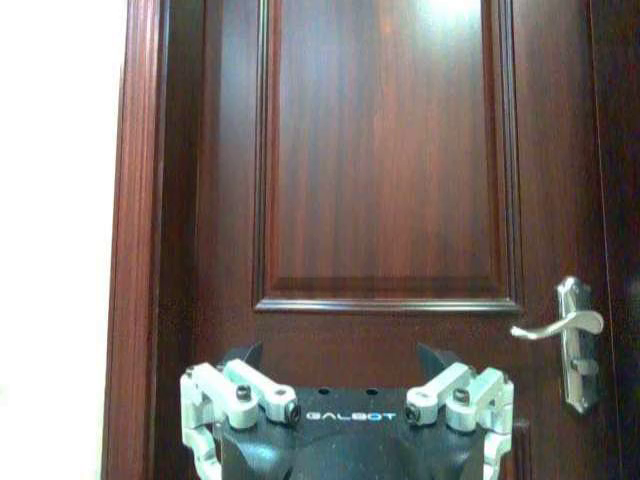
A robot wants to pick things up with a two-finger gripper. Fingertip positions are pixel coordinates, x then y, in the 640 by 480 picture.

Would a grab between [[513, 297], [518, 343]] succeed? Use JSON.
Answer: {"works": false, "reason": "off_balance"}

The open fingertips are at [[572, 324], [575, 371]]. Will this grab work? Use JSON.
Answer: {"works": false, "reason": "finger_hits_object"}

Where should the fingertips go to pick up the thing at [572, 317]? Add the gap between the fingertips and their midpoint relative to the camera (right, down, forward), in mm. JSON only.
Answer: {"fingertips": [[545, 309], [548, 341]], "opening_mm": 35, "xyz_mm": [330, 93, 480]}

